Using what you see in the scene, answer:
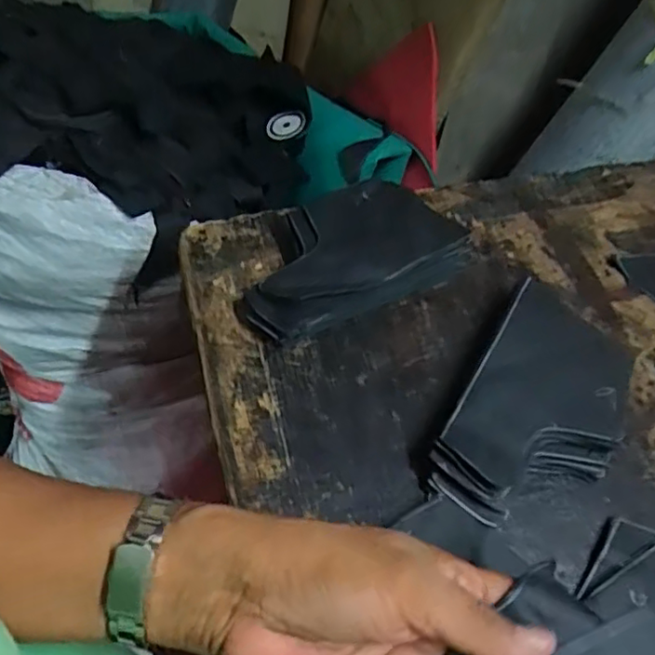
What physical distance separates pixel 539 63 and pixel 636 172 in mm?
212

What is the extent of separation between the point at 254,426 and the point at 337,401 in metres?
0.050

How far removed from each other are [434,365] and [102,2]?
0.692 metres

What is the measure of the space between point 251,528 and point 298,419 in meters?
0.113

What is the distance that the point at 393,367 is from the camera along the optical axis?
36.8cm

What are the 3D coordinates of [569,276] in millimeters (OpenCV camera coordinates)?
(165, -35, 421)

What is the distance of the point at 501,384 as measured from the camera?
0.338 meters

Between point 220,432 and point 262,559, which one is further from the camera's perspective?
point 220,432

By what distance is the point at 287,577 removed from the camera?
22.0cm

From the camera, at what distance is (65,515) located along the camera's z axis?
24.1 centimetres

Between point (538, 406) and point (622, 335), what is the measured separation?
0.101m

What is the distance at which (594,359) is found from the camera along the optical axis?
0.352 m

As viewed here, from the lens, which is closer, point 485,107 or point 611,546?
point 611,546

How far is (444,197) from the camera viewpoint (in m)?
0.455

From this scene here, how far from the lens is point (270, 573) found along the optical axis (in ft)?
0.726

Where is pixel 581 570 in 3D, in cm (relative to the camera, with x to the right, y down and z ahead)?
(12.6, 12.1, 30.6)

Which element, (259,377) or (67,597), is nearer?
(67,597)

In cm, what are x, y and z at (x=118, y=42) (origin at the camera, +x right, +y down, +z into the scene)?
(-19.1, -26.1, 56.5)

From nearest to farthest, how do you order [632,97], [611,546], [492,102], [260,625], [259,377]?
[260,625] < [611,546] < [259,377] < [632,97] < [492,102]

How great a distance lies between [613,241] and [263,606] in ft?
1.162

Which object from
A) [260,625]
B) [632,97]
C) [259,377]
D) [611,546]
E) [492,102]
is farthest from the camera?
[492,102]

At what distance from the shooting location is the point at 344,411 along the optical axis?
351mm

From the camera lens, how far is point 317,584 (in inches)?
8.55
